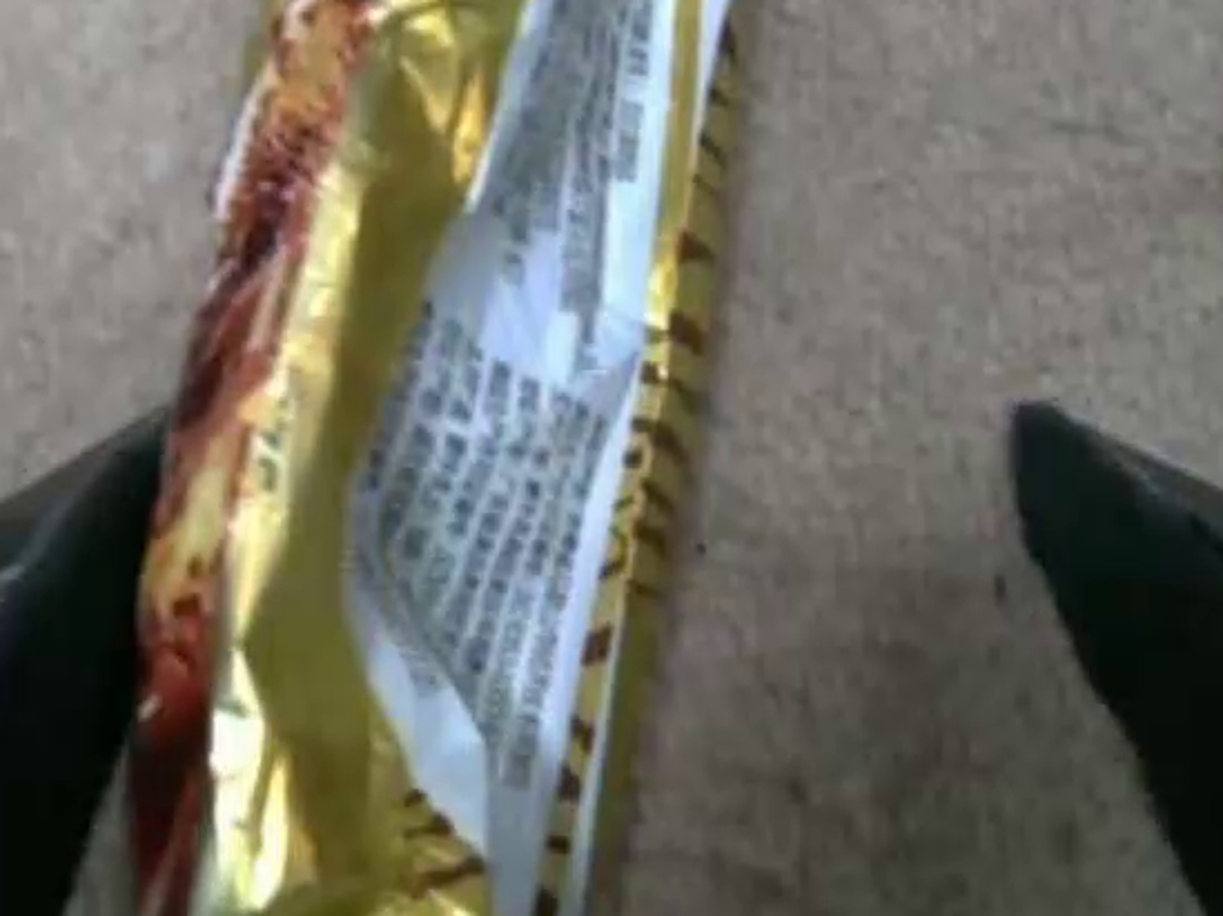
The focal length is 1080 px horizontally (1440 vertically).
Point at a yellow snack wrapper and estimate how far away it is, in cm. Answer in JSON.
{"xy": [431, 440], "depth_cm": 9.5}
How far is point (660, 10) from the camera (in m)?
0.114
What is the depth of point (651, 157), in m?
0.111
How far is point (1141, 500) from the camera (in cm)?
9.9
